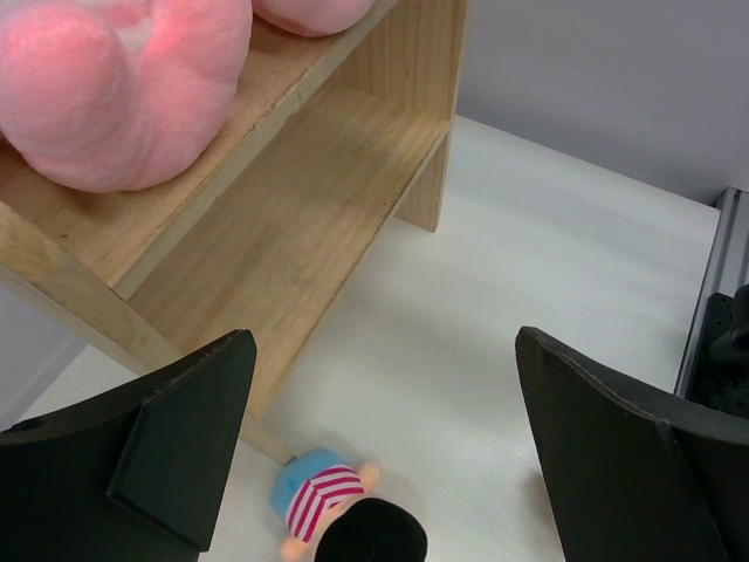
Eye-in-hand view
Input: lateral offset of the black-haired striped doll at (334, 515) from the gripper fingers? Answer in cm.
Output: The off-center distance of the black-haired striped doll at (334, 515) from the gripper centerline is 4.7 centimeters left.
Input: Estimate the distance from the camera to the black-haired striped doll at (334, 515). Answer in cm.
Output: The black-haired striped doll at (334, 515) has a depth from the camera of 44.4 centimeters.
